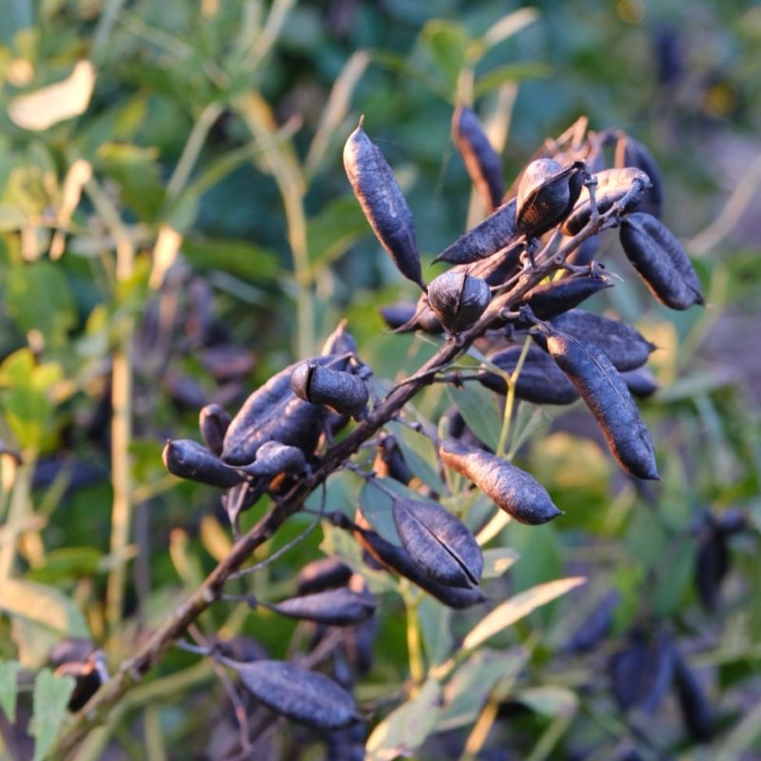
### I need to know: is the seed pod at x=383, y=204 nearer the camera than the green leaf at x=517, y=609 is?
Yes

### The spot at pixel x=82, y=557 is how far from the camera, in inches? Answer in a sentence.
Relative to the camera, the spot at pixel x=82, y=557 sits at a depth of 23.0 in.

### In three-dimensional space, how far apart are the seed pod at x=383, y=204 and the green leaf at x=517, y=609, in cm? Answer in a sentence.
As the crow flies, the seed pod at x=383, y=204 to the green leaf at x=517, y=609 is 13.2 cm.

